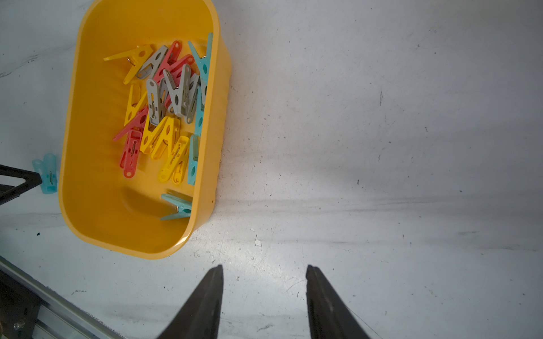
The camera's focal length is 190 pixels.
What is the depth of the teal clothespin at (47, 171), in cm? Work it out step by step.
True size ≈ 5.3 cm
Opposite edges: (43, 159), (55, 192)
Apparent size = √((55 - 43)² + (192 - 159)²) = 35 px
Depth = focal length × true size / apparent size = 190 × 5.3 / 35 = 28.8 cm
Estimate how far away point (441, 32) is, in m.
0.192
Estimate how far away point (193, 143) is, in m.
0.229
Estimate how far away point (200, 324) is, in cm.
6.4
